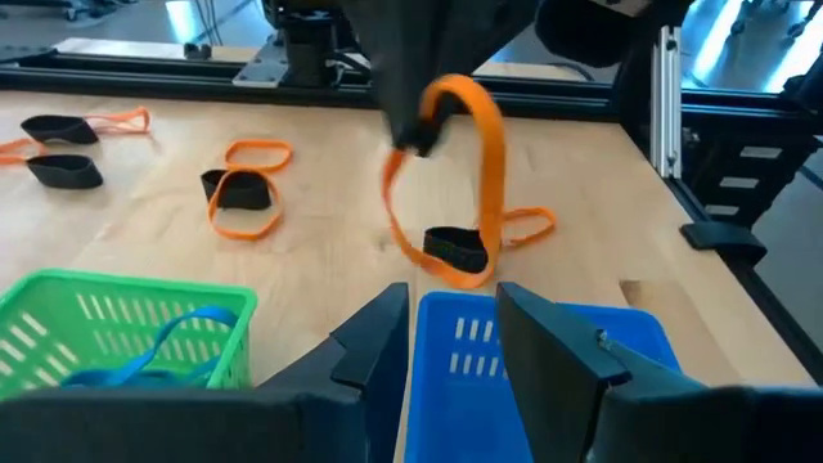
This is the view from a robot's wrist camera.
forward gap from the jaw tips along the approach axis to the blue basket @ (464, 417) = 2.8 inches
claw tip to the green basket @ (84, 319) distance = 8.1 inches
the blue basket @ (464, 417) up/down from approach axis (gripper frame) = Down 4.1 inches
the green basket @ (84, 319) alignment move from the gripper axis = Left 7.0 inches / down 2.2 inches
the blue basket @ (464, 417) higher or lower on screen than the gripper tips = Lower
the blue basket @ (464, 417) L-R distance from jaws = Right 0.6 inches
